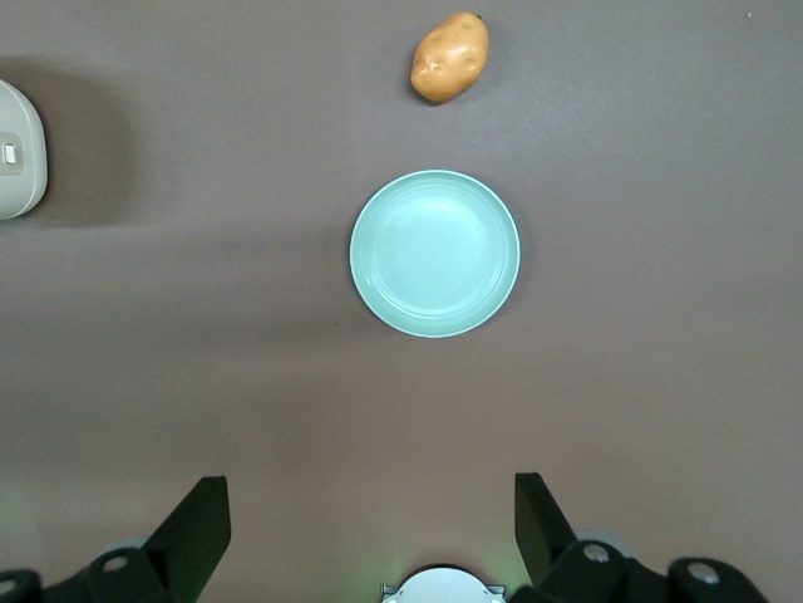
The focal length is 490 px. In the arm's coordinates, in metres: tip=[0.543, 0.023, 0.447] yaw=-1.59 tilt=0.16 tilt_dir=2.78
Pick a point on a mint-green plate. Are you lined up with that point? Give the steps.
Mint-green plate: pixel (434, 255)
Going straight down, the gripper lands at: (419, 246)
Offset right in the image ≈ 0.018 m
Offset up in the image ≈ -0.012 m
Image right, in the arm's axes = (cos(yaw), sin(yaw)) = (cos(-1.59), sin(-1.59)) = (-0.019, -1.000)
Image up, in the arm's axes = (-sin(yaw), cos(yaw)) = (1.000, -0.019)
Move = offset right × image right + offset up × image up = 0.018 × (-0.019, -1.000) + (-0.012) × (1.000, -0.019) = (-0.012, -0.018) m
New position = tip + move = (0.543, 0.023) + (-0.012, -0.018) = (0.531, 0.005) m
Distance to move = √((-0.012)² + (-0.018)²) = 0.022 m
Lined up (within 0.02 m)? 0.022 ≥ 0.02, so no
